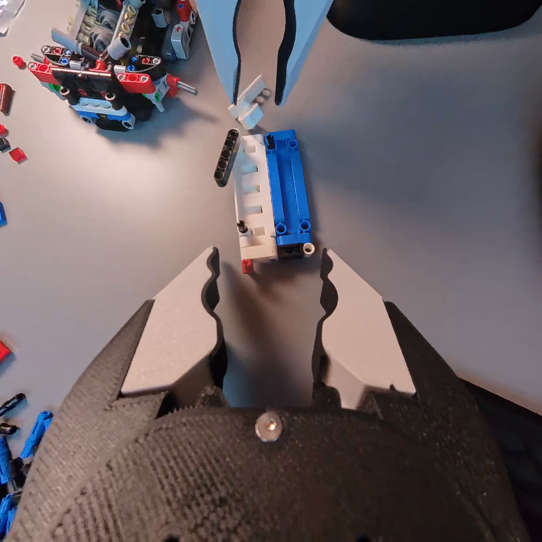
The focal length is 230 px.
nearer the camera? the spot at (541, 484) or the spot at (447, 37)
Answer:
the spot at (541, 484)
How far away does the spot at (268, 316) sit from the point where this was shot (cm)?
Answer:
15.0 cm
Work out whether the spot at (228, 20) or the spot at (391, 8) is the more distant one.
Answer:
the spot at (391, 8)
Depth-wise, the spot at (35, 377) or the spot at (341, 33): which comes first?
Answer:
the spot at (35, 377)
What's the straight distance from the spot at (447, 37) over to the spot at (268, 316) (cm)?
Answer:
27.5 cm
